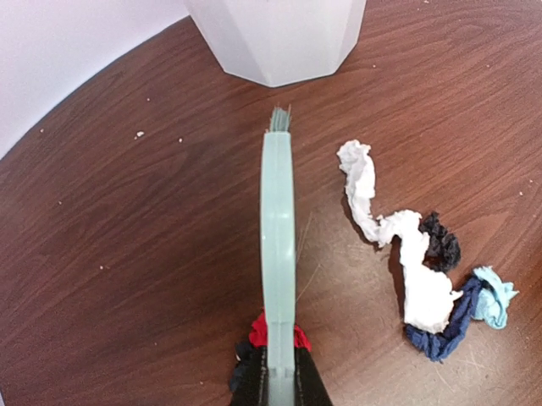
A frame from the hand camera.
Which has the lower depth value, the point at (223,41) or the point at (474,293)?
point at (474,293)
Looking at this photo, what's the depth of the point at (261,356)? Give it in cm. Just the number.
8.2
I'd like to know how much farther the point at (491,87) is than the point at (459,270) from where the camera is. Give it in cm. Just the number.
4.4
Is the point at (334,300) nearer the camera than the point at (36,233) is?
Yep
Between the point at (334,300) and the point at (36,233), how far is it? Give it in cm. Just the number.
34.1
